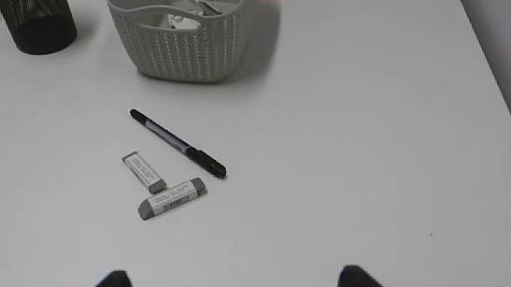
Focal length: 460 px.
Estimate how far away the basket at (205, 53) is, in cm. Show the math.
Physical size ≈ 13.5 cm
Edge pixels: (122, 41), (247, 41)
Size in the image = 247 - 122 = 125 px
Distance = focal length × physical size / size in the image = 460 × 13.5 / 125 = 49.7 cm
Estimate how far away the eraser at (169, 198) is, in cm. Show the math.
Physical size ≈ 6.4 cm
Edge pixels: (139, 212), (203, 184)
Size in the image = √((203 - 139)² + (212 - 184)²) = 70 px
Distance = focal length × physical size / size in the image = 460 × 6.4 / 70 = 42.1 cm
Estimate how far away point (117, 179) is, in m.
0.45
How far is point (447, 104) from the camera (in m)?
0.50
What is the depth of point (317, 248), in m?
0.40
